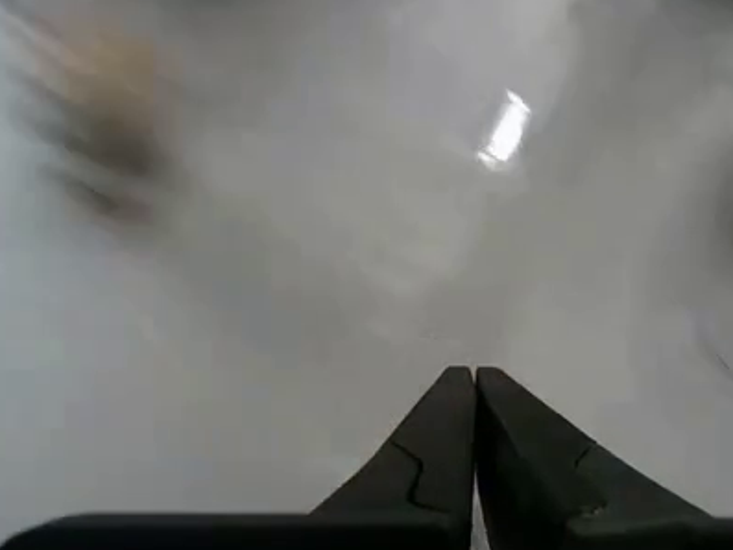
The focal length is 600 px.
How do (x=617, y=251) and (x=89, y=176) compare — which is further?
(x=617, y=251)

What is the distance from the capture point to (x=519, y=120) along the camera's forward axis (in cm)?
26.4

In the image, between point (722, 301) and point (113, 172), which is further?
point (722, 301)

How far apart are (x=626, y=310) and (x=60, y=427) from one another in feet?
0.671

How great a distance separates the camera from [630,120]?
0.914 feet

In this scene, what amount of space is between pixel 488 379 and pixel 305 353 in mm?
114

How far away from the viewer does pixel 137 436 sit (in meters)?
0.183

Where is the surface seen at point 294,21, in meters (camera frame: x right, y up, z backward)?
(-0.030, 0.108, -0.260)

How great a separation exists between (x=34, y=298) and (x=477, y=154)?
17.1cm

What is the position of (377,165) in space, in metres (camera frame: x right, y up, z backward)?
(0.005, 0.043, -0.239)

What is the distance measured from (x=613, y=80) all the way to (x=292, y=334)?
0.674ft

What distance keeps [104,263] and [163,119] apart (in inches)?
2.37

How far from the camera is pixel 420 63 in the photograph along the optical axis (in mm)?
266

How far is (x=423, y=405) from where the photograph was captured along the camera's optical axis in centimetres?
8.6

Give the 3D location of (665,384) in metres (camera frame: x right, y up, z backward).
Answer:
(0.118, -0.043, -0.225)

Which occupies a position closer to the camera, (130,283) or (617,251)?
(130,283)

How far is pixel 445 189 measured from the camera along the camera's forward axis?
0.241 metres

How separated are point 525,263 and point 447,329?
46 mm

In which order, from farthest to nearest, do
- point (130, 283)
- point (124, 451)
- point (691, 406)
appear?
point (691, 406), point (130, 283), point (124, 451)

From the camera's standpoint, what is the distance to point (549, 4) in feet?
0.986

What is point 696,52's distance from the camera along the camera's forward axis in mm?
310

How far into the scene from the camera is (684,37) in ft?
1.025

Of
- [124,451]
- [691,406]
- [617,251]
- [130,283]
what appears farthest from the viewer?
[617,251]
